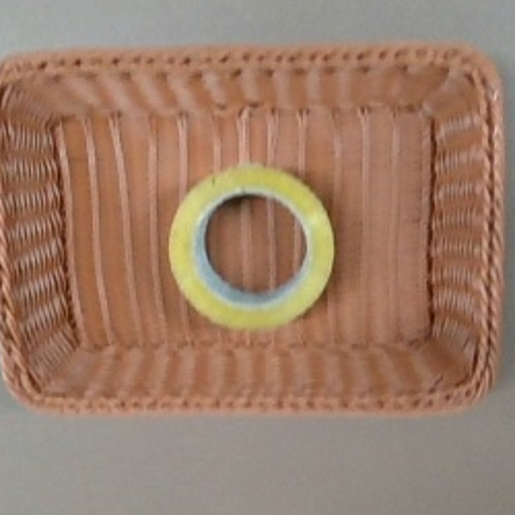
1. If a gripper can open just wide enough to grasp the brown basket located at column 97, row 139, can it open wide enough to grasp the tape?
Yes.
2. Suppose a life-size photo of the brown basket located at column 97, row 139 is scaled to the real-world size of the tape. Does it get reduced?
Yes.
